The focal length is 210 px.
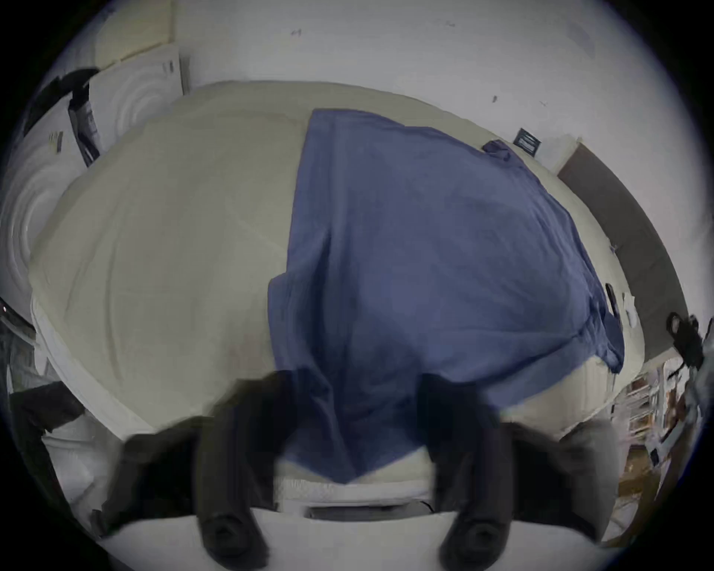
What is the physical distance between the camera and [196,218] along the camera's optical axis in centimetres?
16.0

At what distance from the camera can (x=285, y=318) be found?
13.8cm

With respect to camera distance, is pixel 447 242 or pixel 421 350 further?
pixel 447 242

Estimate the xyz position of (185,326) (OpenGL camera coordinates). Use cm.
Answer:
(-12.6, -2.9, -11.9)

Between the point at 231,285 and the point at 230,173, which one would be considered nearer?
the point at 231,285

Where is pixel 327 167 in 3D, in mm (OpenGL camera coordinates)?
(-36, 140, -223)

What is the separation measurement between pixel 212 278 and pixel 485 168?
0.471 m

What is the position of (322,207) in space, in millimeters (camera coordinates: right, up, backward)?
(-34, 75, -190)

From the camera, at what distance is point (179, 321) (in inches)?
4.69

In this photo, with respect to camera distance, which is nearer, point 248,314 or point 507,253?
point 248,314

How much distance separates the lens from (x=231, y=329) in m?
0.127

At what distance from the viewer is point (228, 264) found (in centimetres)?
14.7

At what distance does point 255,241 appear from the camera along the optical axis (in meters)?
0.161

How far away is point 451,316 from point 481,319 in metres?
0.035

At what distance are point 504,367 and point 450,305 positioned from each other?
0.080m

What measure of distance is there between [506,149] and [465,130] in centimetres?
22.6

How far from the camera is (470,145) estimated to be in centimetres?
42.2

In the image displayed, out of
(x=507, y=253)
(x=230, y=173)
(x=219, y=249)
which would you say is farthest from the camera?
(x=507, y=253)

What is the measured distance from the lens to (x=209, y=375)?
0.110m

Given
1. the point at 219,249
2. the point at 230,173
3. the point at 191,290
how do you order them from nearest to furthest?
the point at 191,290
the point at 219,249
the point at 230,173

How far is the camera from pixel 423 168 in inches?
10.41

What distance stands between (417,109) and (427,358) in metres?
0.786

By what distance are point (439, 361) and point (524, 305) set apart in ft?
0.462
